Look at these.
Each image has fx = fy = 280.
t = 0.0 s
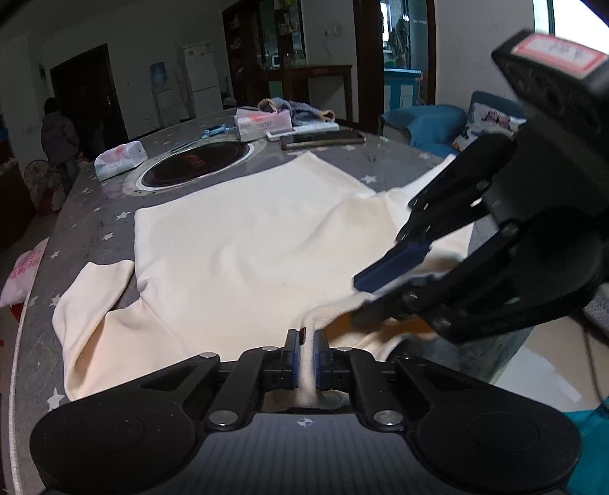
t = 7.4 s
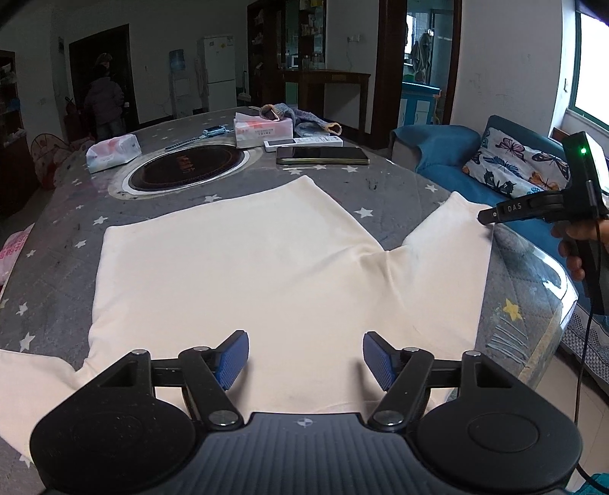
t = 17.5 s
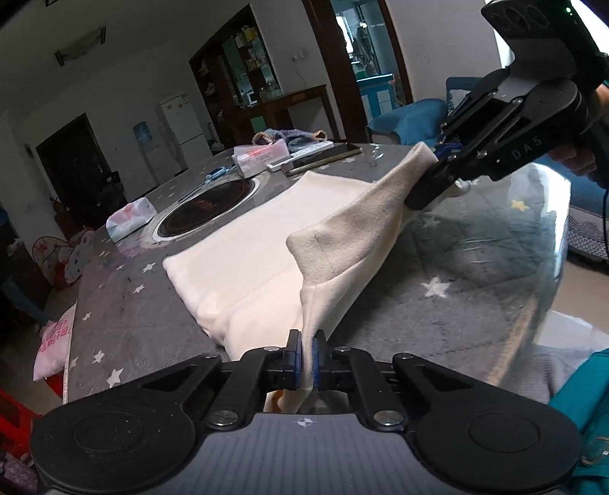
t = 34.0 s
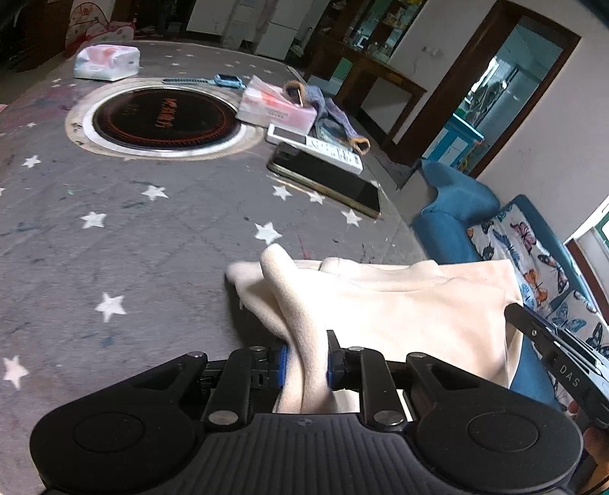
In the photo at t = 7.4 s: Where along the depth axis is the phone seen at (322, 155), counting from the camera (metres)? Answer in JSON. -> {"result_m": 0.471}
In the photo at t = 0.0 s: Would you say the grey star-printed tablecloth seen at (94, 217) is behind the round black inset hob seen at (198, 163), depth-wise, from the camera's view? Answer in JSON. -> {"result": false}
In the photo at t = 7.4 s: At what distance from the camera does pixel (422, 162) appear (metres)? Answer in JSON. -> {"result_m": 1.232}
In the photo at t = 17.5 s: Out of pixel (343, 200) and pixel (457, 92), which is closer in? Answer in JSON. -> {"result": "pixel (343, 200)"}
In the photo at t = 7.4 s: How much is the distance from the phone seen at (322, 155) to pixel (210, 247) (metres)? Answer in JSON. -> {"result_m": 0.293}
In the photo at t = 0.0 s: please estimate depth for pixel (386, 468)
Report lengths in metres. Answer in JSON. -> {"result_m": 0.044}
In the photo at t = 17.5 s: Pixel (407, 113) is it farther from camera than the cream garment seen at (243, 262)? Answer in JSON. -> {"result": true}
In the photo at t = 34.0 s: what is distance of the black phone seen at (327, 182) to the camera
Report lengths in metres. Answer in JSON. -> {"result_m": 0.355}
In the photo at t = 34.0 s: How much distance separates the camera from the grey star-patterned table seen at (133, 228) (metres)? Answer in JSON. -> {"result_m": 0.208}
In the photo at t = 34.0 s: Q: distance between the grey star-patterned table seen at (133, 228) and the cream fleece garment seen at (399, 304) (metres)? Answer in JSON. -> {"result_m": 0.230}
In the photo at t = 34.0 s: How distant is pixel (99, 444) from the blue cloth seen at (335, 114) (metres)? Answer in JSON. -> {"result_m": 0.518}
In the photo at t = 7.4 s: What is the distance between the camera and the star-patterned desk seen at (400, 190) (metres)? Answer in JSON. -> {"result_m": 0.394}
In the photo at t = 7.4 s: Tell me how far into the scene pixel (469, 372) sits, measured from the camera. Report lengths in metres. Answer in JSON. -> {"result_m": 0.071}
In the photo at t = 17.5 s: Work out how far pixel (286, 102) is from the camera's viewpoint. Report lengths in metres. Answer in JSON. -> {"result_m": 2.240}
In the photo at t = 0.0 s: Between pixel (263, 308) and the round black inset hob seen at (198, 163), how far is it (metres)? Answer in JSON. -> {"result_m": 0.433}
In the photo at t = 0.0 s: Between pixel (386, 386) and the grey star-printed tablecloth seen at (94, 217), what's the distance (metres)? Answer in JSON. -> {"result_m": 0.522}
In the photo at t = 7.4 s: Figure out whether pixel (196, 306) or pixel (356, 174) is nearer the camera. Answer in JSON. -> {"result": "pixel (196, 306)"}
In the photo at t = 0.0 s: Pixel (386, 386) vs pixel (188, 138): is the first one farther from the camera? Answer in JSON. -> {"result": false}
